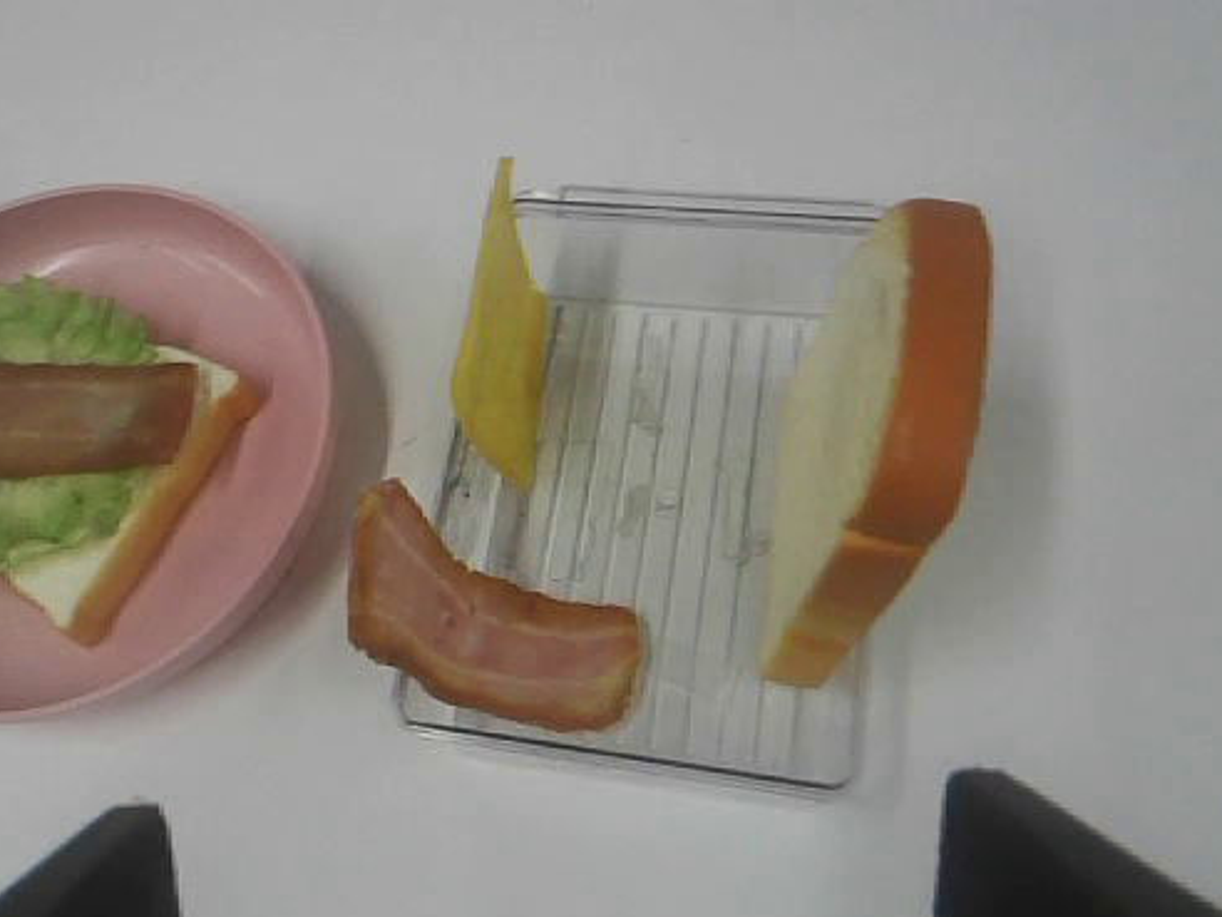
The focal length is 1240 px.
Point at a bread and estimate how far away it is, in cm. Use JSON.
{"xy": [887, 391], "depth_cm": 29.2}
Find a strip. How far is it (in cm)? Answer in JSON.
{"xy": [512, 652], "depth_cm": 38.9}
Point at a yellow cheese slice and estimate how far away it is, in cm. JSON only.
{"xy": [500, 371], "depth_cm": 41.7}
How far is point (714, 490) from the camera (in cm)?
42.5
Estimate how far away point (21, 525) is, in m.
0.426
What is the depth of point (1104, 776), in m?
0.372
